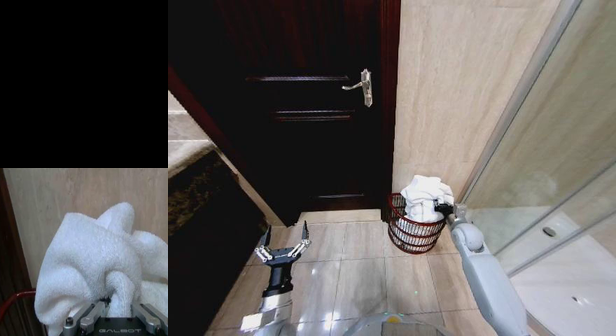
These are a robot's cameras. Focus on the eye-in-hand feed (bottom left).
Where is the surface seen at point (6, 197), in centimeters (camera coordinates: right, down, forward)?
(-16.0, -8.6, 34.6)

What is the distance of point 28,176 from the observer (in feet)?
1.060

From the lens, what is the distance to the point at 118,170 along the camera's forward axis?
285 millimetres

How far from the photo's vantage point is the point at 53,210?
0.340 metres

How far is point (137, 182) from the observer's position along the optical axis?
0.286 m

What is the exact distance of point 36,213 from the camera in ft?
1.148

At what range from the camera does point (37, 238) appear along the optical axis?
374 millimetres

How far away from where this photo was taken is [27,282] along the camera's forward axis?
431 mm

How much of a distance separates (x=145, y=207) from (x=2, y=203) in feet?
0.980

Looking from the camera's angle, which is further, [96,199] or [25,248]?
[25,248]

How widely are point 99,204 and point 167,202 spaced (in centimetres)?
14.1

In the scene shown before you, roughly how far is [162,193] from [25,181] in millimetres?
278

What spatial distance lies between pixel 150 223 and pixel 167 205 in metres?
0.044

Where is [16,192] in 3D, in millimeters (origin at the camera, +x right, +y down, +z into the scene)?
(-141, -95, 344)

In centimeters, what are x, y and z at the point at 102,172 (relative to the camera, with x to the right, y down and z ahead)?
(3.7, -11.7, 29.2)

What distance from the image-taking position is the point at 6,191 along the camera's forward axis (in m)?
0.345

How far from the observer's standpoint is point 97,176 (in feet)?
0.975

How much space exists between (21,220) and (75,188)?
14.0cm

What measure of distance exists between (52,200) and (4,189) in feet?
0.325
